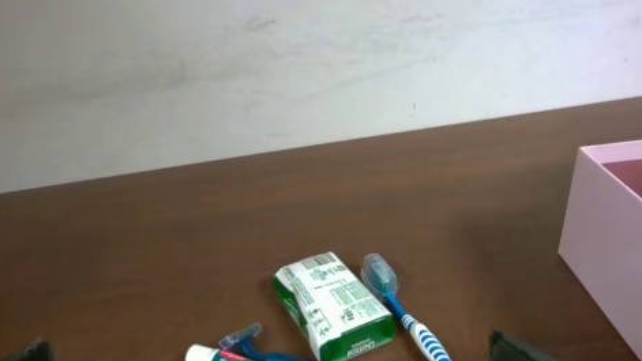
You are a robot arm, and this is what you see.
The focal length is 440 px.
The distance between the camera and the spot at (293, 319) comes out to 0.34 m.
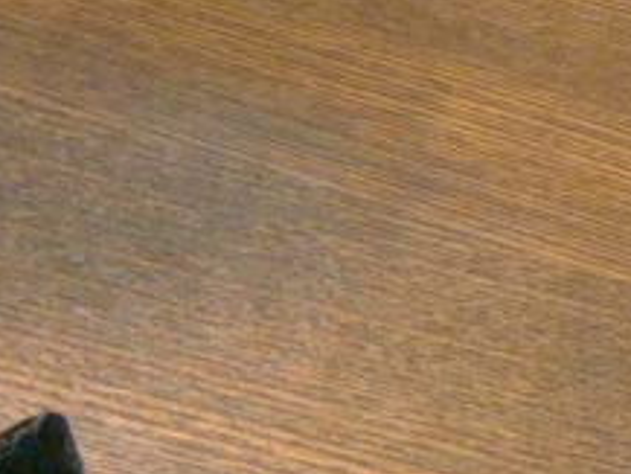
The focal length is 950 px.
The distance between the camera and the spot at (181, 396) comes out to 0.26 m.
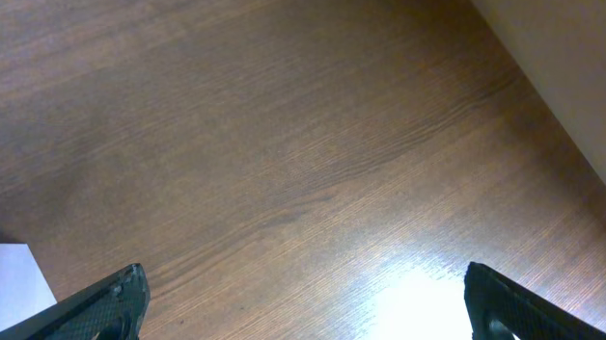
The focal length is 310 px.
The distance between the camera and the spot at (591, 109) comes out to 0.44 m.
